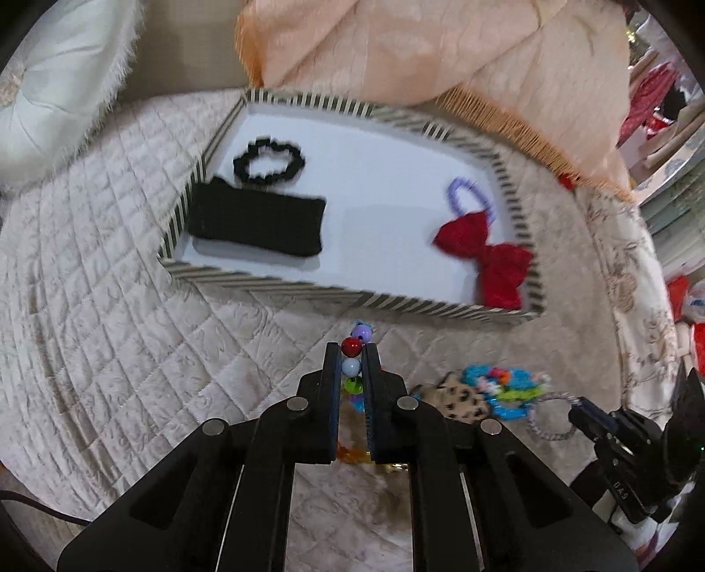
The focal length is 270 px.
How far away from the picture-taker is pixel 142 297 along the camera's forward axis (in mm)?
173

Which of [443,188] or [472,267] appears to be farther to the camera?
[443,188]

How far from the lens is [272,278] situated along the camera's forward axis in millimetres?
167

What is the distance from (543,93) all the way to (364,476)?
55.0 centimetres

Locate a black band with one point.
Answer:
(258, 225)

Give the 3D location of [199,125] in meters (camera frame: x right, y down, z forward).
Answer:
(-0.182, -0.200, 0.251)

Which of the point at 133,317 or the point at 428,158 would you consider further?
the point at 428,158

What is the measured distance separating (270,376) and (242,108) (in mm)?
278

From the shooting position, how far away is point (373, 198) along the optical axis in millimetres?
251

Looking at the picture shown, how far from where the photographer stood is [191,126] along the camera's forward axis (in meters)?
0.25

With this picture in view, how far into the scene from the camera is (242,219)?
185 millimetres

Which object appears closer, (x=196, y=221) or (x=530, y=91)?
(x=196, y=221)

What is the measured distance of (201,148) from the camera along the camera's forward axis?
0.24 meters

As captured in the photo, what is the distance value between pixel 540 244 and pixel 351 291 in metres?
0.30

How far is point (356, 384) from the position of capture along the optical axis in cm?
13.2

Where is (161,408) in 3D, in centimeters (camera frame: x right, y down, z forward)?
(-13.3, 8.6, 14.6)

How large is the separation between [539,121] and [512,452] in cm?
51.1

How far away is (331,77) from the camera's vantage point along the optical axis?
287 millimetres
